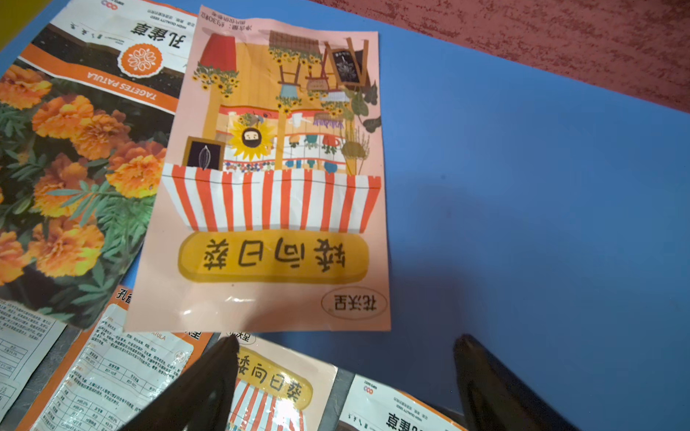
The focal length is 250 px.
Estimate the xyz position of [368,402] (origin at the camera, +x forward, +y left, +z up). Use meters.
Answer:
(0.228, -0.021, -0.158)

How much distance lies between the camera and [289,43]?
15.5 centimetres

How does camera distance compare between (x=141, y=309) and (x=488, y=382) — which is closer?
(x=488, y=382)

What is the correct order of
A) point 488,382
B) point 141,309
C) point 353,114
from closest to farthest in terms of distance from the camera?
1. point 488,382
2. point 141,309
3. point 353,114

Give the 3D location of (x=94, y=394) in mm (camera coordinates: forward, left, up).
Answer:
(215, 218, -146)

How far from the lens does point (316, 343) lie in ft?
0.37

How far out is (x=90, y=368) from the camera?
21.9 cm

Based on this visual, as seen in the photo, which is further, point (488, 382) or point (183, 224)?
point (183, 224)

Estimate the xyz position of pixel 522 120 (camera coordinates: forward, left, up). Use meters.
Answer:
(0.154, -0.110, 0.055)

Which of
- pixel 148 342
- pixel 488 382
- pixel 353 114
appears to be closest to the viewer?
pixel 488 382

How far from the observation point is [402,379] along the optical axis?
0.360 ft

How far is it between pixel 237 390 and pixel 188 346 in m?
0.06

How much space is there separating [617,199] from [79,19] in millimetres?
335

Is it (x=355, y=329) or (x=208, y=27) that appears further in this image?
(x=208, y=27)

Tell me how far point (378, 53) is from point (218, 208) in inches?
5.27

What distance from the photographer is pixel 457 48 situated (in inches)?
6.62

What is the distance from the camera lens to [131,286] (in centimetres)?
11.0

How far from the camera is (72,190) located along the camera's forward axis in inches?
4.75

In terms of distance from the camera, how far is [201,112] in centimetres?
13.5

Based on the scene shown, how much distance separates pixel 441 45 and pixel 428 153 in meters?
0.08

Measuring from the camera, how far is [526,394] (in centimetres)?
6.9

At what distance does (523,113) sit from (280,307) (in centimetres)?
17.8

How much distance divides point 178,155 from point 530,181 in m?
0.19
